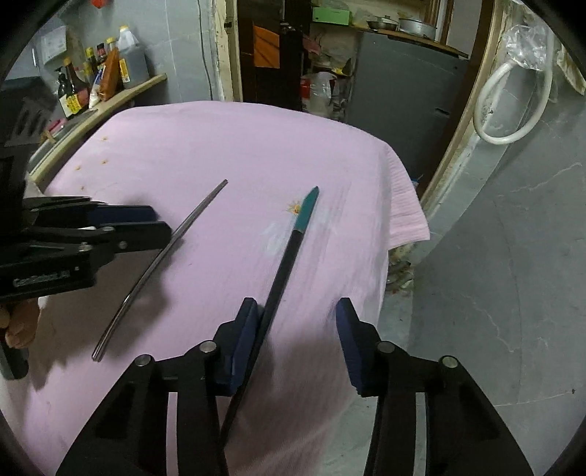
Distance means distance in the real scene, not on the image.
[INFO] the spot at pixel (x=374, y=217) to the spot at pixel (x=376, y=66) dist: 81.0 centimetres
[INFO] depth to the spot at pixel (x=281, y=78): 108.0 centimetres
[INFO] farther of the spot at pixel (x=486, y=257) and the spot at pixel (x=103, y=260): the spot at pixel (x=486, y=257)
[INFO] camera-nearest of the spot at pixel (x=247, y=358) and the spot at pixel (x=376, y=66): the spot at pixel (x=247, y=358)
[INFO] depth of the spot at pixel (x=361, y=431): 57.8 centimetres
[INFO] depth to the spot at pixel (x=374, y=217): 16.5 centimetres
[INFO] point-to-point distance the spot at pixel (x=247, y=358)–the spot at pixel (x=103, y=260): 9.0 centimetres
